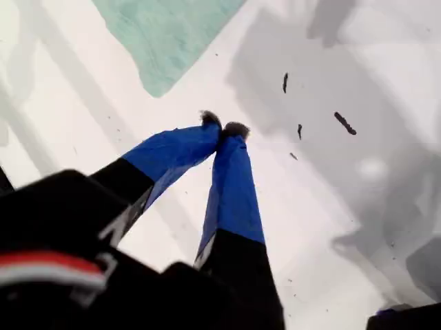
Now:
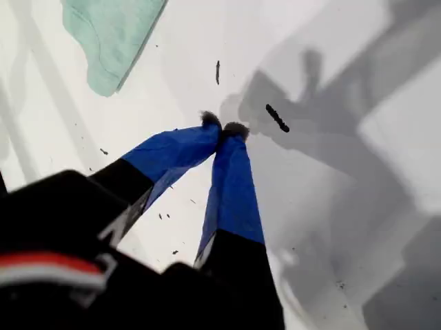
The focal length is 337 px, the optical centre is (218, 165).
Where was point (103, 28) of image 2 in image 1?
[154, 33]
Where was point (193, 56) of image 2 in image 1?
[259, 67]
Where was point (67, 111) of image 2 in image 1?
[98, 104]
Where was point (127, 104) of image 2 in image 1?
[178, 103]
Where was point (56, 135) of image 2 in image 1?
[82, 127]
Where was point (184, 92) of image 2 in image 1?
[246, 97]
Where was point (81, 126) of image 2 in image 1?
[117, 120]
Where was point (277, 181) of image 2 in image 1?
[340, 173]
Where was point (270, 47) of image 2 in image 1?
[342, 67]
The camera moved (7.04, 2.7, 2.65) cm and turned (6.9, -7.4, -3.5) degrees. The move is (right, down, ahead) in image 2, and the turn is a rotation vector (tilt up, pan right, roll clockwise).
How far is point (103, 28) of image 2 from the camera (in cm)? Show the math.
Match in image 1: (154, 33)
Lens distortion: small
Without the rotation = (154, 33) rotated by (-6.9, 7.4, 3.5) degrees = (206, 77)
Parallax in x = 206 − 103 = 103 px
Pixels from centre = 206 − 218 = -12 px
Depth = (focal length × move right − pixels from centre × move ahead) ÷ parallax = (337 × 7.04 − (-12) × 2.65) ÷ 103 = (2372.48 − (-31.8)) ÷ 103 = 2404.28 ÷ 103 = 23.3 cm
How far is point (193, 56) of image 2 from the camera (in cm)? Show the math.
Match in image 1: (259, 67)
Lens distortion: small
Without the rotation = (259, 67) rotated by (-6.9, 7.4, 3.5) degrees = (307, 112)
Parallax in x = 307 − 193 = 114 px
Pixels from centre = 307 − 218 = 89 px
Depth = (focal length × move right − pixels from centre × move ahead) ÷ parallax = (337 × 7.04 − 89 × 2.65) ÷ 114 = (2372.48 − 235.85) ÷ 114 = 2136.63 ÷ 114 = 18.7 cm
